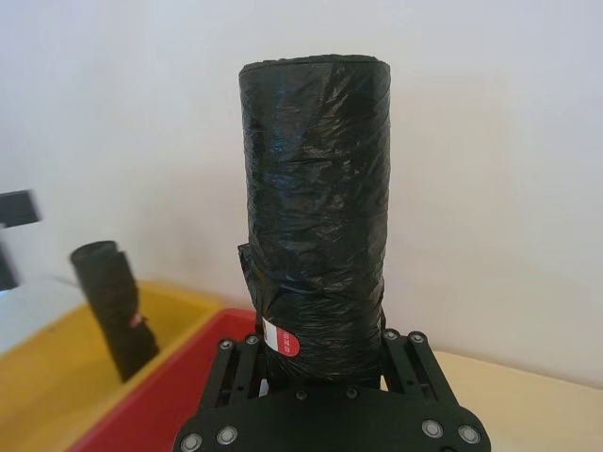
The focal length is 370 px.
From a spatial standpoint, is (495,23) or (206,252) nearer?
(495,23)

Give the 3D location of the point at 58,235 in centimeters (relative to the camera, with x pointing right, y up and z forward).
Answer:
(-43.9, -1.8, 65.8)

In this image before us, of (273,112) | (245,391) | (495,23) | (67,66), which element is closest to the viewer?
(273,112)

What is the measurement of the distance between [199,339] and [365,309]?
28.8 centimetres

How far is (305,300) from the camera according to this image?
0.110 m

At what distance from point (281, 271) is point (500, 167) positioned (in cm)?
21.1

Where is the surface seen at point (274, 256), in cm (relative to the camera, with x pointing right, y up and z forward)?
(-0.8, -0.9, 10.9)

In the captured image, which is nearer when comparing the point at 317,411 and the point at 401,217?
the point at 317,411

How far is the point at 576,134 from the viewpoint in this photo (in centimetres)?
22.3

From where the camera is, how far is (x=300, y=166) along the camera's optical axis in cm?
9.6

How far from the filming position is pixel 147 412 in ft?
1.009

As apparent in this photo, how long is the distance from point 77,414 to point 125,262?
173 mm

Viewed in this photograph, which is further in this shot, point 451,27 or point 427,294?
point 427,294

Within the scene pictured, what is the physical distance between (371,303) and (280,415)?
42mm

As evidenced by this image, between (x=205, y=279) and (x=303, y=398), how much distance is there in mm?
423

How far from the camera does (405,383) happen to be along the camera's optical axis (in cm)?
12.5

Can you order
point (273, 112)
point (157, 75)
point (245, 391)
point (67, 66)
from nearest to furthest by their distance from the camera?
1. point (273, 112)
2. point (245, 391)
3. point (157, 75)
4. point (67, 66)

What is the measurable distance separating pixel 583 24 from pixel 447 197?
5.10 inches

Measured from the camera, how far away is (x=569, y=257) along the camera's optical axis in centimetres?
25.6

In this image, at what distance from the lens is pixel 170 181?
457 millimetres

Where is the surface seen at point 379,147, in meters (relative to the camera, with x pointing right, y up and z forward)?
(0.020, 0.021, 0.099)

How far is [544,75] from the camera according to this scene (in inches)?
8.59

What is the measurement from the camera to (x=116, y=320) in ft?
1.193
